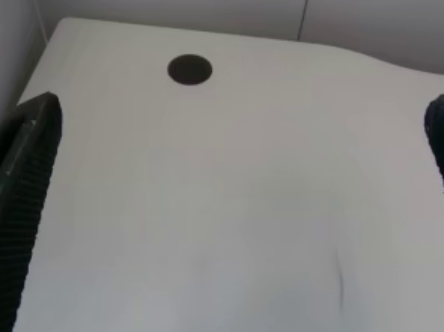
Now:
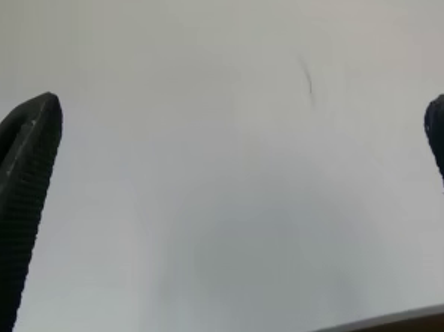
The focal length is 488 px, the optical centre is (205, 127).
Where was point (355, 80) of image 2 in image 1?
[386, 287]
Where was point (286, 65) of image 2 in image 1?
[322, 257]
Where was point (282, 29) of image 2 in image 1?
[324, 208]
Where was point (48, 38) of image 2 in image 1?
[105, 192]
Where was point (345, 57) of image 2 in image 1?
[381, 255]
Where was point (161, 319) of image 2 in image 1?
out of view
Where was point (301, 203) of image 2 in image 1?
out of view
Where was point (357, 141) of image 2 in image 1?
out of view
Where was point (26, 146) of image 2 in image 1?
on the gripper
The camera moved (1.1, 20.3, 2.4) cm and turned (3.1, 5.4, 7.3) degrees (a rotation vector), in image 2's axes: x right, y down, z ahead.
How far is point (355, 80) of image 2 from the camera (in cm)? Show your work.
Same point in image 1: (386, 287)
Lens distortion: small
With the camera's turn undone = (386, 287) rotated by (-3.1, -5.4, -7.3) degrees = (358, 290)
Shift in y = 290 - 80 = 210 px
Pixels from centre = 290 - 127 = 163 px
Depth = (focal length * move down - pixels from centre * move ahead) / shift = (488 * 20.3 - 163 * 2.4) / 210 = (9906.4 - 391.2) / 210 = 9515.2 / 210 = 45.3 cm
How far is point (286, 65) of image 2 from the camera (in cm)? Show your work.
Same point in image 1: (322, 257)
Lens distortion: small
With the camera's turn undone = (322, 257) rotated by (-3.1, -5.4, -7.3) degrees = (293, 270)
Shift in y = 270 - 65 = 205 px
Pixels from centre = 270 - 127 = 143 px
Depth = (focal length * move down - pixels from centre * move ahead) / shift = (488 * 20.3 - 143 * 2.4) / 205 = (9906.4 - 343.2) / 205 = 9563.2 / 205 = 46.6 cm
